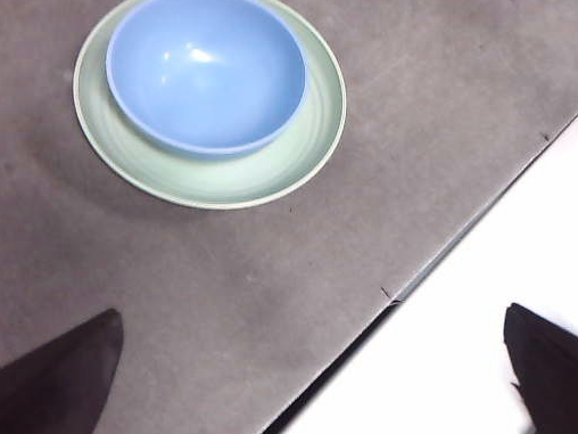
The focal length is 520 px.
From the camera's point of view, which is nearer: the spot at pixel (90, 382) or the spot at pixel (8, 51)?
the spot at pixel (90, 382)
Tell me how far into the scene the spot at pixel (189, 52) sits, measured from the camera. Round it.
41 cm
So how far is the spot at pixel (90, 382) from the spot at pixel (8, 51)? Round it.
37 cm
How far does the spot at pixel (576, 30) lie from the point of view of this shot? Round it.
51 cm
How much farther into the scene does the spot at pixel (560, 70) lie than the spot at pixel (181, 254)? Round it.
12 cm
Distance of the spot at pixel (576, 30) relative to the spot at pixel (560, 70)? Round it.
6 cm
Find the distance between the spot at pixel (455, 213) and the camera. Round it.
41 cm
